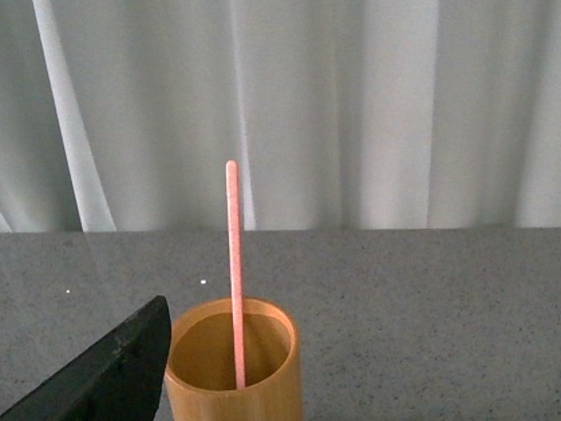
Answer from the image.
1. Is the holder at (237, 410) nearer to the camera than the point at (117, 358), or the other way round?
The point at (117, 358)
2. Estimate, in the real 3D scene, the distance from the holder at (237, 410) to the point at (383, 409). Round it.
7 inches
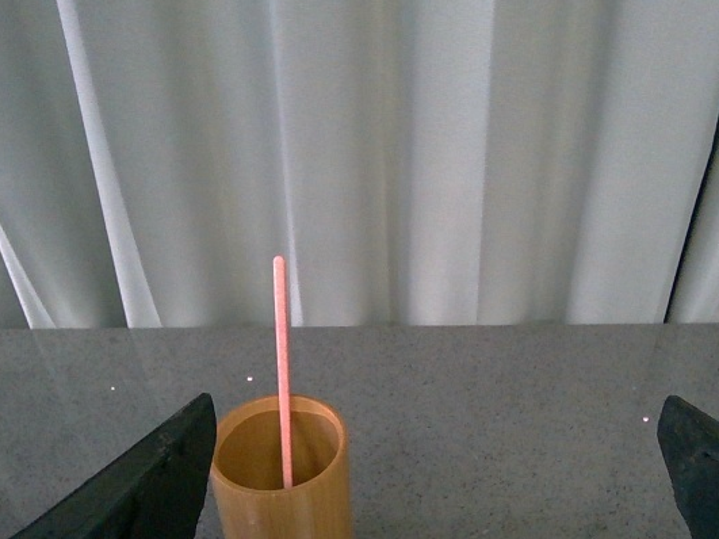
3. Is the holder at (283, 512) nearer to the camera than the point at (576, 30), or the other way round?
The holder at (283, 512)
4. Estimate, in the real 3D scene, the distance from the point at (615, 482) to the holder at (283, 512). Round it.
11 inches
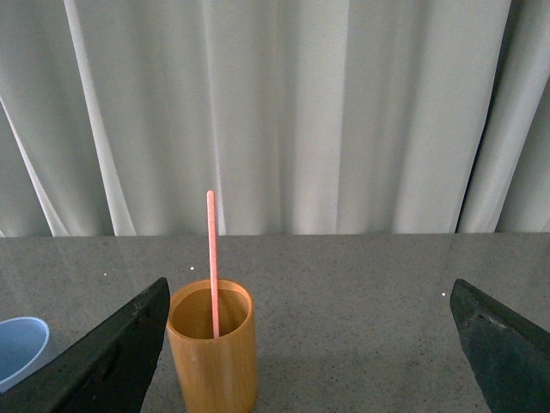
5. Is the point at (409, 138) nearer to the camera than the holder at (212, 351), or the other way round?
The holder at (212, 351)
6. Estimate, in the real 3D scene, the distance from the point at (518, 64) to the holder at (212, 351). Round it.
22 inches
